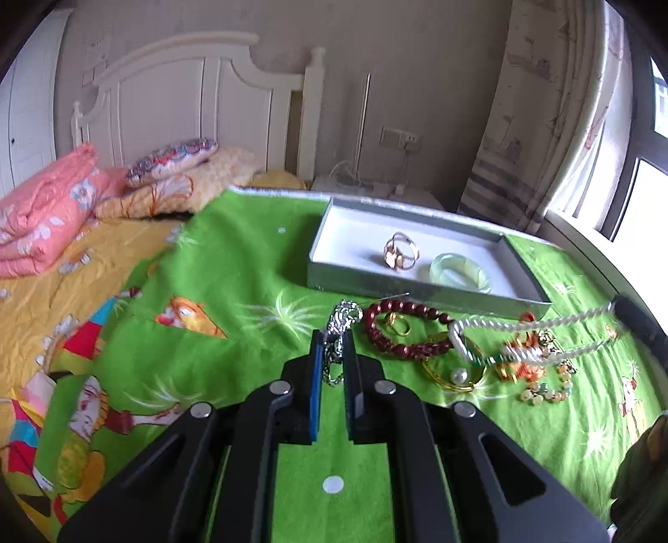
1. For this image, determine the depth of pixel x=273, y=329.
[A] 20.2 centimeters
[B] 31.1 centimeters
A
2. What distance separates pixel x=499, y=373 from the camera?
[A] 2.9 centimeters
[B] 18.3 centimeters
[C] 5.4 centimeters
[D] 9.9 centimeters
B
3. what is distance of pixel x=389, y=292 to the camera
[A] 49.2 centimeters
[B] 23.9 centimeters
B
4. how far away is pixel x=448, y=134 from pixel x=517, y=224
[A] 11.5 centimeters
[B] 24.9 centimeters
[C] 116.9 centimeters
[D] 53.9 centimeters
D
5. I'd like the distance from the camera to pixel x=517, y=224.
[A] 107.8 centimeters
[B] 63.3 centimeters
B
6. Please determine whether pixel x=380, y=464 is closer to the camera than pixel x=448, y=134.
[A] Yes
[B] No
A
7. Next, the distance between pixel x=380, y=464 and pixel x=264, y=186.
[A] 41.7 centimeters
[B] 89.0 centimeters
B
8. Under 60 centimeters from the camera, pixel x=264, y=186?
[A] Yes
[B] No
B
